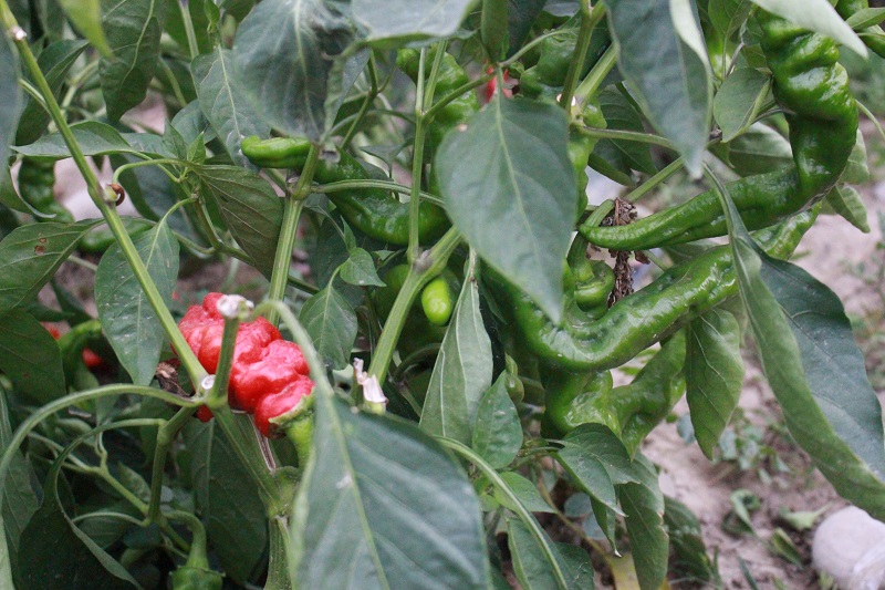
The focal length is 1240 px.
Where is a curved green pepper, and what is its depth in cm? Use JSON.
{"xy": [636, 309], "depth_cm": 59.3}
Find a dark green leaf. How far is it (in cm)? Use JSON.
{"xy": [513, 192], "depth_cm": 46.8}
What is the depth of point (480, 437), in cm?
54.6
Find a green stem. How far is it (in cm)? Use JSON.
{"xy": [290, 228], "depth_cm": 59.5}
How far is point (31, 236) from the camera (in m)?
0.595
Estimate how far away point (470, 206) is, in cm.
46.4
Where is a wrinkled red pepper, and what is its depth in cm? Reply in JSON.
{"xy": [252, 364], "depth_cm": 53.6}
